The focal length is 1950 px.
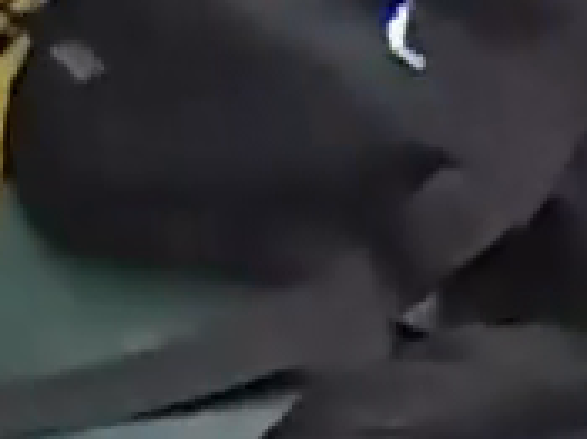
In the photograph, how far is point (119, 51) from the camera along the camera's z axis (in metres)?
0.67

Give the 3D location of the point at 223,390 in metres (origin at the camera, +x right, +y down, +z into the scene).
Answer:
(-0.020, 0.050, 0.568)

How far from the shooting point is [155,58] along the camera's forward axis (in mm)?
654

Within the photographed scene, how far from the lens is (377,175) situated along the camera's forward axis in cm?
58.7

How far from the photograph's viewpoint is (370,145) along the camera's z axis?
582 mm

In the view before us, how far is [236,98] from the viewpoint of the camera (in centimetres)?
63.9

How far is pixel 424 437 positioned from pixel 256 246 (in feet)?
0.54

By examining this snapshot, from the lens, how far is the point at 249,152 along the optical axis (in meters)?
0.64

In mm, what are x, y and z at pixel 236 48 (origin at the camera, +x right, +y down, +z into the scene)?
(-19, -56, 633)

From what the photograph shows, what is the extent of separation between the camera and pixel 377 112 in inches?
22.84

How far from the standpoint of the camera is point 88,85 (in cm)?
67.9

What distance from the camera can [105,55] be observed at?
673 millimetres

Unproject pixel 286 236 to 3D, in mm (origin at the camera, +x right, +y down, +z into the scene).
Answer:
(-2, 5, 618)
